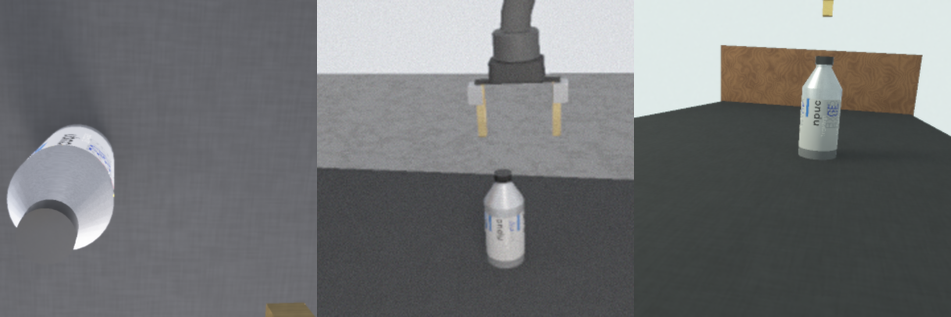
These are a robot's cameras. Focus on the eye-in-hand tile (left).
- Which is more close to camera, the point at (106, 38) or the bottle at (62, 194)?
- the bottle at (62, 194)
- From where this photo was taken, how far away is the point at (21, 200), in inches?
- about 7.9 inches
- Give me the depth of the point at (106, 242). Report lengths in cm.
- about 36.0 centimeters
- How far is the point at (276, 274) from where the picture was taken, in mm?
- about 389 millimeters
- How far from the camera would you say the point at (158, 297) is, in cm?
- about 38.0 centimeters
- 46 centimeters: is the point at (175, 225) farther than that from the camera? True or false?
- false
